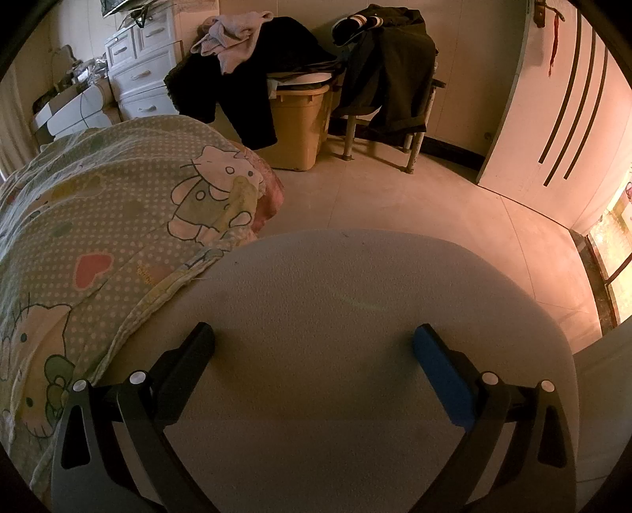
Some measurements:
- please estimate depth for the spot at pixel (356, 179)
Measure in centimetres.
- Approximately 100.0 cm.
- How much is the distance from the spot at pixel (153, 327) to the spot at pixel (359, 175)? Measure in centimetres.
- Approximately 104.2 cm.
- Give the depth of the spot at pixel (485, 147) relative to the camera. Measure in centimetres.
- Approximately 104.4 cm.
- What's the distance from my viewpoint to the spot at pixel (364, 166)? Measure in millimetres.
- Approximately 1068 mm.
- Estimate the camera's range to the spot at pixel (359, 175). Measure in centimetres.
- Approximately 102.6 cm.
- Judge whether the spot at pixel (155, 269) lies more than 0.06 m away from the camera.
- Yep.
